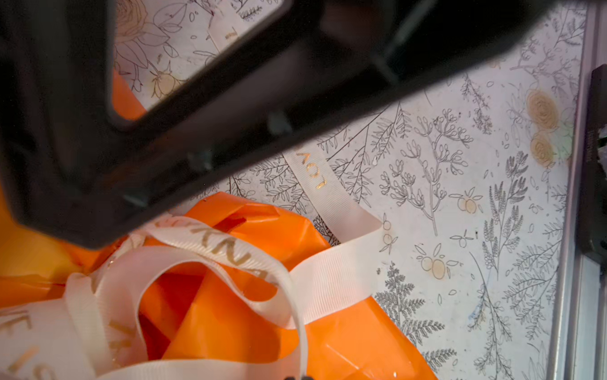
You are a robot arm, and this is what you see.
### Estimate the distance between the camera and the spot at pixel (431, 108). Reply in plain English.
9.9 inches, roughly.

### Estimate the distance between the camera and the spot at pixel (41, 328). Reply in plain English.
2.9 inches, roughly.

### Estimate the distance between the camera and the spot at pixel (351, 165). Reply in plain English.
8.4 inches, roughly.

### Estimate the distance between the camera and the spot at pixel (137, 2). Reply in plain English.
7.9 inches, roughly.

### Estimate the distance between the camera and the spot at pixel (439, 215). Reply in plain English.
8.8 inches, roughly.

### Estimate the distance between the camera and the spot at pixel (331, 207). Reply in plain English.
7.8 inches, roughly.

### Need depth of the spot at pixel (319, 361) from the camera. Reply in plain English.
I'd estimate 4.6 inches.

